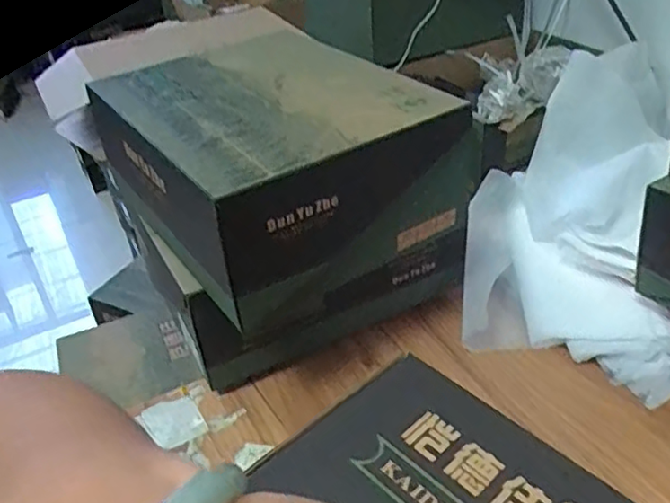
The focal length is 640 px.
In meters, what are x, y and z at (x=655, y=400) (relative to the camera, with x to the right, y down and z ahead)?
(0.323, 0.150, 0.641)

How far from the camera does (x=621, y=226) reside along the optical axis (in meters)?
0.749

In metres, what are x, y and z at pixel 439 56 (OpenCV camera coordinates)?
(0.176, -0.329, 1.072)

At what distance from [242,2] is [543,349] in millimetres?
1342

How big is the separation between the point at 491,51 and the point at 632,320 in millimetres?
590

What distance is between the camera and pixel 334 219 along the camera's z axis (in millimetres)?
524

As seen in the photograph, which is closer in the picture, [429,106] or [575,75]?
[429,106]

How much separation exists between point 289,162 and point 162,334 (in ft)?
2.257

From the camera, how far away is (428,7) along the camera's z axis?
0.956 m

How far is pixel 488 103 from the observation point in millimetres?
938

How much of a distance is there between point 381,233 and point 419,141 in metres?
0.086

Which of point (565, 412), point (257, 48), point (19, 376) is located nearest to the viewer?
point (19, 376)

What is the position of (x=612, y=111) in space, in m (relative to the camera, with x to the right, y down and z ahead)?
(0.387, -0.195, 0.889)

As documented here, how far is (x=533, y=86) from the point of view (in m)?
1.050

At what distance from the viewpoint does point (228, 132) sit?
21.34 inches

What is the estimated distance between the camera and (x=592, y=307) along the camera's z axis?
2.353 feet

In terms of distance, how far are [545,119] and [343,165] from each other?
1.538ft

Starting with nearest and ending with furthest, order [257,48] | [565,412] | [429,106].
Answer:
[429,106], [565,412], [257,48]

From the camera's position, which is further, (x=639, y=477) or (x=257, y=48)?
(x=257, y=48)

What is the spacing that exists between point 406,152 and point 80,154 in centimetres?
182.8

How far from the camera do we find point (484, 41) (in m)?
1.090

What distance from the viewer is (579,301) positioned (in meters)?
0.730

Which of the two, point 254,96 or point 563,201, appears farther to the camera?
point 563,201
